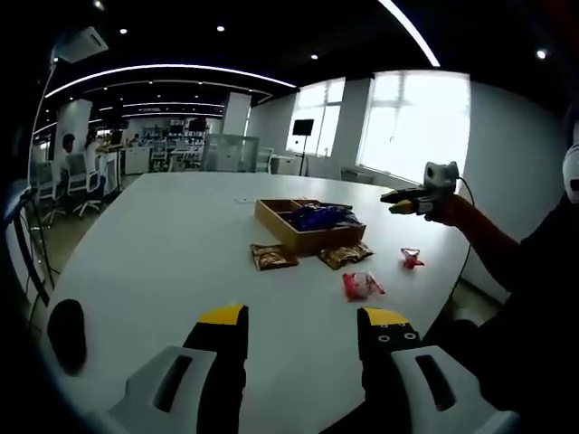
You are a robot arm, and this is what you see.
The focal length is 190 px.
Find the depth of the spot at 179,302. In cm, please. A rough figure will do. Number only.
18
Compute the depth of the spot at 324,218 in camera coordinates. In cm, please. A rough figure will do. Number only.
38
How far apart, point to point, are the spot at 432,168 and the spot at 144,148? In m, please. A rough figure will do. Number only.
5.53
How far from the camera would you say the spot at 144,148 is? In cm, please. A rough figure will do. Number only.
338
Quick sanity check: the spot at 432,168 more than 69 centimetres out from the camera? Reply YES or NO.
NO
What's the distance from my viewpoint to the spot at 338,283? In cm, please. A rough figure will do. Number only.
29
